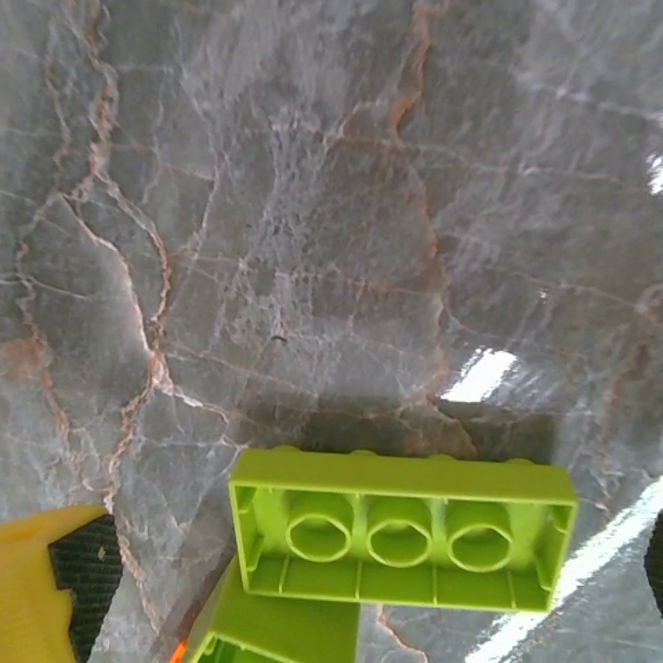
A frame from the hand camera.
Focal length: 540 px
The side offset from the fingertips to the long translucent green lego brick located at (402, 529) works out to 0.4 centimeters right.
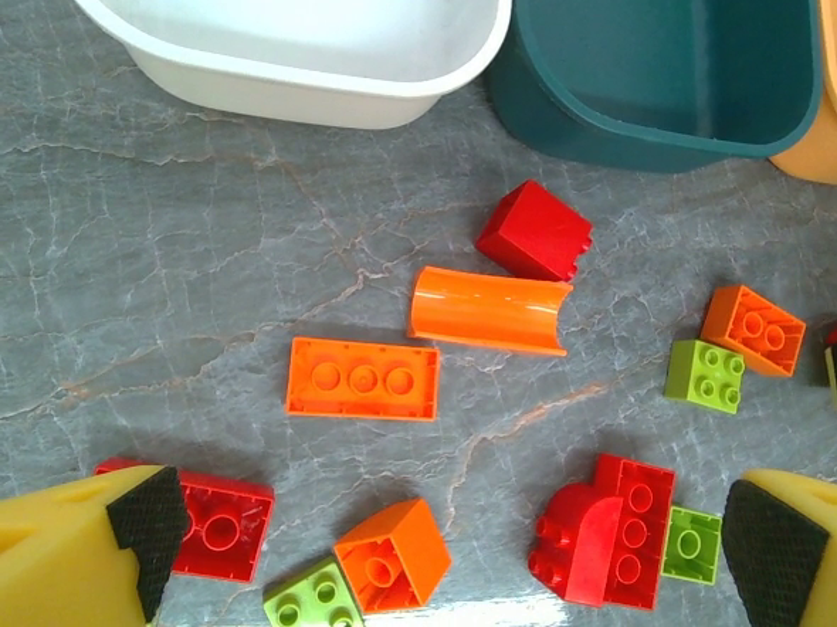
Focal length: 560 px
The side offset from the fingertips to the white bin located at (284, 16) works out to 8.1 centimeters left.
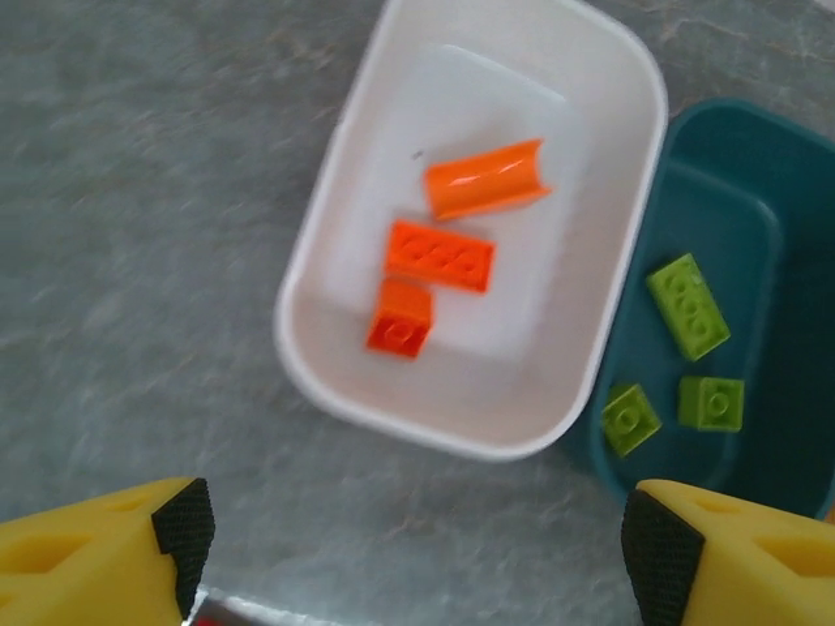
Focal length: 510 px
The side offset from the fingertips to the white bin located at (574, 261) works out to 9.3 centimeters right.
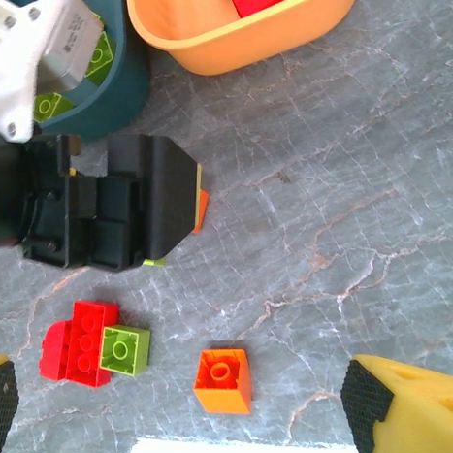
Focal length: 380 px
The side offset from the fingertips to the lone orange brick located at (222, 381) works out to 3.0 centimeters right.
